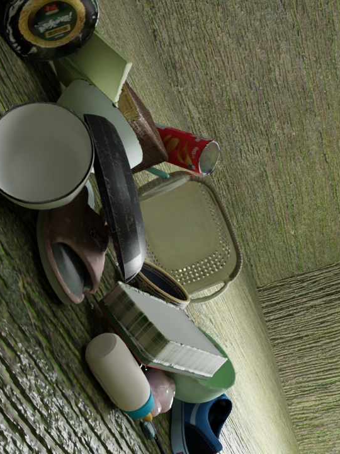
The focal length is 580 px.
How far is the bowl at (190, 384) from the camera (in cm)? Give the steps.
Edge pixels: (220, 346), (175, 398)
Physical size ≈ 10.9 cm
Size in pixels = √((220 − 175)² + (398 − 346)²) = 69 px
Distance = focal length × physical size / size in pixels = 580 × 10.9 / 69 = 91.6 cm
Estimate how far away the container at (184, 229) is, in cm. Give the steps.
Edge pixels: (160, 177), (214, 298)
Physical size ≈ 25.7 cm
Size in pixels = √((214 − 160)² + (298 − 177)²) = 133 px
Distance = focal length × physical size / size in pixels = 580 × 25.7 / 133 = 112.1 cm
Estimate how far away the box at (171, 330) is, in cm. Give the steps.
Edge pixels: (118, 282), (205, 379)
Physical size ≈ 17.8 cm
Size in pixels = √((205 − 118)² + (379 − 282)²) = 130 px
Distance = focal length × physical size / size in pixels = 580 × 17.8 / 130 = 79.4 cm
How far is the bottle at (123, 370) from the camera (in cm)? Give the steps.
Edge pixels: (95, 336), (148, 416)
Physical size ≈ 11.7 cm
Size in pixels = √((148 − 95)² + (416 − 336)²) = 96 px
Distance = focal length × physical size / size in pixels = 580 × 11.7 / 96 = 70.7 cm
